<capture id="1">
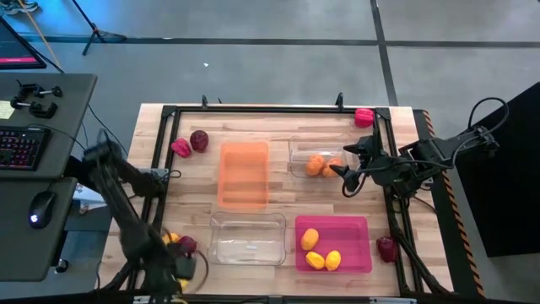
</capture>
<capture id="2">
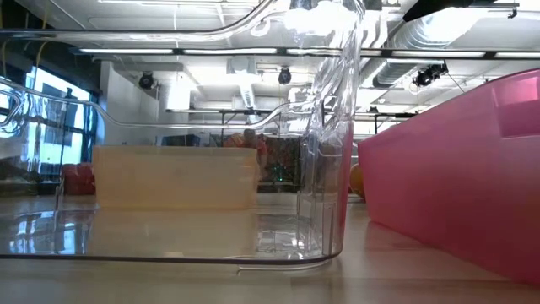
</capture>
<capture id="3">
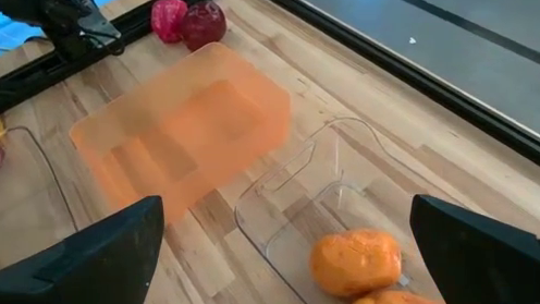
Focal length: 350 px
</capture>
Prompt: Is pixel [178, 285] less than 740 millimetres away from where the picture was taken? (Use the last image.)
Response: Yep

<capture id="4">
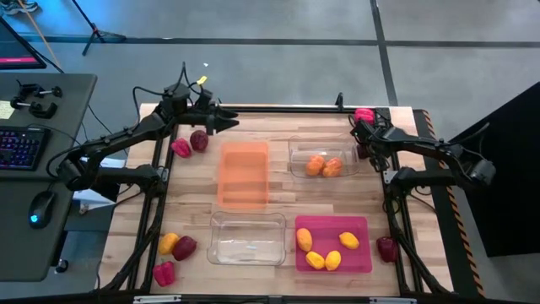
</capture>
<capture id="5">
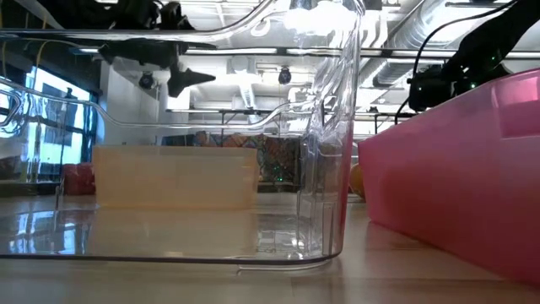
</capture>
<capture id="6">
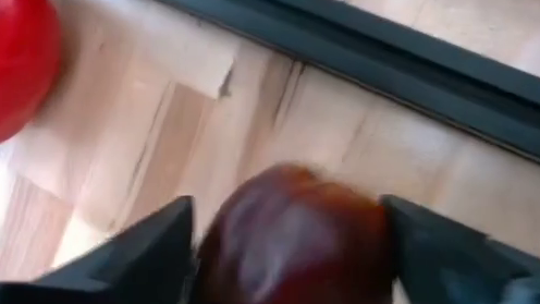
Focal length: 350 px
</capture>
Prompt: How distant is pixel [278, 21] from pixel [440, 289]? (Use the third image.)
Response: 634 millimetres

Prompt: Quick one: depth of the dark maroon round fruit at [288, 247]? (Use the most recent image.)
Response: 84 millimetres

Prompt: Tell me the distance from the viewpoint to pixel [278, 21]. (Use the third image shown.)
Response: 663 millimetres

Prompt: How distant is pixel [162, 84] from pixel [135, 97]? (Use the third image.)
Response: 45 millimetres

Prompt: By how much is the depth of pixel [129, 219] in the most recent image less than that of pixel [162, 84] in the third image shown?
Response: 366 millimetres

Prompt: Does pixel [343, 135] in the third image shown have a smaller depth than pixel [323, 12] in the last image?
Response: Nope

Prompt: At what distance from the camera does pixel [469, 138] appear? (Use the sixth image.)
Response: 123 millimetres

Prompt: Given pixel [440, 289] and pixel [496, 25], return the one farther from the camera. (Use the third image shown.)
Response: Pixel [496, 25]

